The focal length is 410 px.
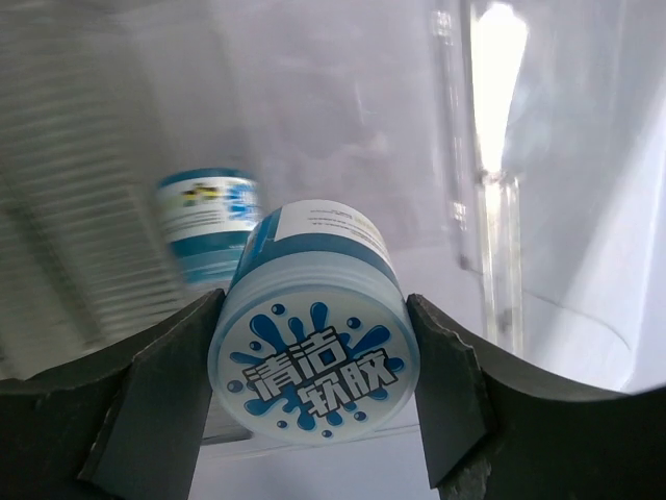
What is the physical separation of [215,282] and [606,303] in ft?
1.189

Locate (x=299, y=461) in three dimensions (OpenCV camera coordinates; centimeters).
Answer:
(-3.6, 21.6, 42.5)

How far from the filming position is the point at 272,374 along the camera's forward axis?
11.9 centimetres

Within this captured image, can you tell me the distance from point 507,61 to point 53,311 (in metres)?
0.414

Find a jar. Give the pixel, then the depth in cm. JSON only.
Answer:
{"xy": [312, 354], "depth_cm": 11.8}

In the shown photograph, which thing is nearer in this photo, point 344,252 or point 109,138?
point 344,252

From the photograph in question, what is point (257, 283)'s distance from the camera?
0.117 m

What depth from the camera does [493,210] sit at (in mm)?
367

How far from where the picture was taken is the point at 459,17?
0.316 metres

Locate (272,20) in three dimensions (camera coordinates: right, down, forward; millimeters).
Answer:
(-45, -175, 300)

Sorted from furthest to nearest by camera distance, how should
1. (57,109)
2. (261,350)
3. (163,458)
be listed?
(57,109) > (261,350) > (163,458)

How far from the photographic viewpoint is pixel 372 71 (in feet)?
1.033

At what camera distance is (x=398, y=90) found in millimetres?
322

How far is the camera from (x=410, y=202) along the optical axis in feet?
1.161

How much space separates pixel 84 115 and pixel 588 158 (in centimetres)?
40.7

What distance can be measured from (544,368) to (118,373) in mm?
416

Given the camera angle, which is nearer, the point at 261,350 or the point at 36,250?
the point at 261,350

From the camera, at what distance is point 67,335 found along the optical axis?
0.322 m
